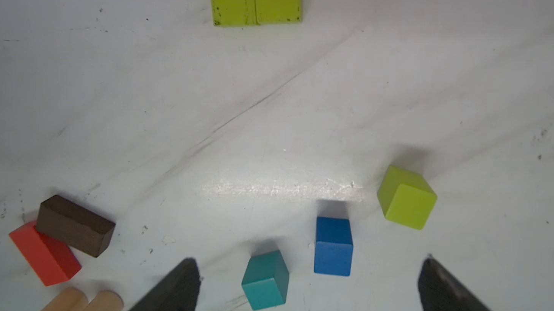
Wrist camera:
(1) The lime-green block at x=406, y=195 would fall on which page of a book spread, right or left, if the image is printed as-is?
Solution: Right
(2) If the lime-green block at x=406, y=195 must end up exactly halfway across the photo, which way does it travel, left or right?
Solution: Left
